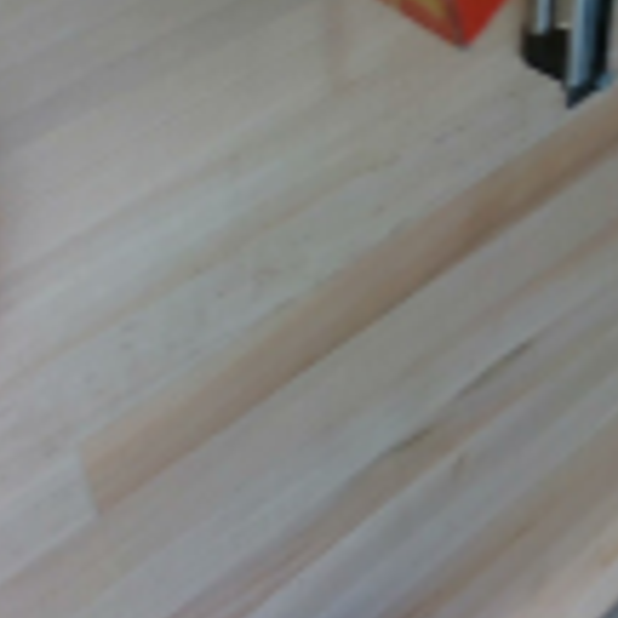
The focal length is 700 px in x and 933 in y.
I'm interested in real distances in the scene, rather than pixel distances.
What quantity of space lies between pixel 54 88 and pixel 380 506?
27.7cm

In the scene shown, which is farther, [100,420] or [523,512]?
[523,512]

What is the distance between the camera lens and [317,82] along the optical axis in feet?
1.091

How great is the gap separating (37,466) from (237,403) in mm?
99

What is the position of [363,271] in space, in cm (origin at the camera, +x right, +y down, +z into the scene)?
(2.9, -1.5, 38.2)

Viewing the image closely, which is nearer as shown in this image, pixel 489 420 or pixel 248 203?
pixel 248 203

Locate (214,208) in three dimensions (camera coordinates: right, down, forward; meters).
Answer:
(-0.044, -0.035, 0.326)

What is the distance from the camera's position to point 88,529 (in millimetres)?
345

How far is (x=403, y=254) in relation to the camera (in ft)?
1.288

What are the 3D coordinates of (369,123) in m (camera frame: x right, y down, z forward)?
(0.030, -0.069, 0.354)

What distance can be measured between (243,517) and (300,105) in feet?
0.569

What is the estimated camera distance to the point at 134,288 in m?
0.318

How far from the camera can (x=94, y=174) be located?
0.294 m

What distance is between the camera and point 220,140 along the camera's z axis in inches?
12.50

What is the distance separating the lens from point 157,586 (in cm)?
37.6

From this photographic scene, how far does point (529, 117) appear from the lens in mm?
407

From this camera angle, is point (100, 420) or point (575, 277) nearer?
point (100, 420)

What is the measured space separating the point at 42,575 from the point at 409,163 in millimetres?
239

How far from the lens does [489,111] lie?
0.390 m

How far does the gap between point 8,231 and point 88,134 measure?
43 millimetres

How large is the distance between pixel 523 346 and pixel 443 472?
0.082 meters
